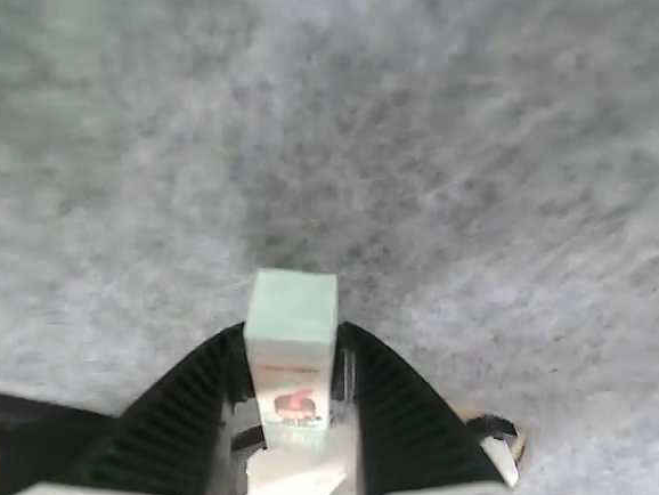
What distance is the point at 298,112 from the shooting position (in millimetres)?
95

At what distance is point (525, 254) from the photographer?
12.9 cm

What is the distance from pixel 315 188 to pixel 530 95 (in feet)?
0.15

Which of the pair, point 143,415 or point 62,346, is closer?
point 143,415

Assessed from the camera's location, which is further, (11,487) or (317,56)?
(11,487)

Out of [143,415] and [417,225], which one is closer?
[143,415]

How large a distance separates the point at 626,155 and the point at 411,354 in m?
0.08

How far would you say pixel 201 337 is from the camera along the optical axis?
0.451 ft

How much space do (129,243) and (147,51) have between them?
0.04 m

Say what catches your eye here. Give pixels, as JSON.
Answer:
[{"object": "pale green eraser", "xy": [292, 309]}]

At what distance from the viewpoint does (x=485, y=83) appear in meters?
0.10

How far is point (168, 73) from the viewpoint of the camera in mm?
88

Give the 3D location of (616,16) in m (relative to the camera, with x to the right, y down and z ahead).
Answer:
(0.050, -0.040, 0.090)

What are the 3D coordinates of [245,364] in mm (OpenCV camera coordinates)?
(-19, 26, 114)

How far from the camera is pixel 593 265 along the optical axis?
0.13 meters

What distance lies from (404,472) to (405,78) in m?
0.07

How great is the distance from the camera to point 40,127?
0.303 feet

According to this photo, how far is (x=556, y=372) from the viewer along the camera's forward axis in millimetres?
167
